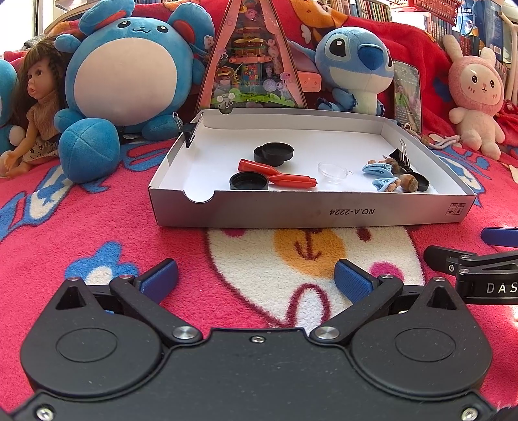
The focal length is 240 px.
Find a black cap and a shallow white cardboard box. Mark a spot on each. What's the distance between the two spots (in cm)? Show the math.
Black cap: pixel (247, 180), depth ≈ 21.5 cm
Shallow white cardboard box: pixel (189, 206), depth ≈ 16.2 cm
Difference in the image plane ≈ 4.4 cm
Depth difference = 21.5 - 16.2 = 5.3 cm
Total distance = √(difference in the image plane² + depth difference²) = √(4.4² + 5.3²) = 6.9 cm
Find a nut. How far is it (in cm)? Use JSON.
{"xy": [409, 183], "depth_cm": 21.9}
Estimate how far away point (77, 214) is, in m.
0.183
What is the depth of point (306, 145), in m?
0.305
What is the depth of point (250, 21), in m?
0.275
